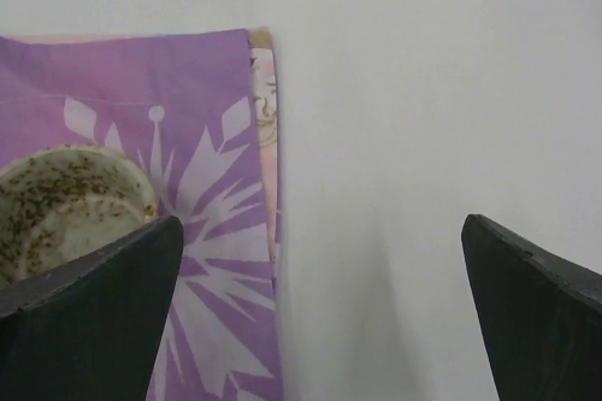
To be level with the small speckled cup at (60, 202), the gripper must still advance 4 centimetres.
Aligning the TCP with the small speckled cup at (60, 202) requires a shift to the left.
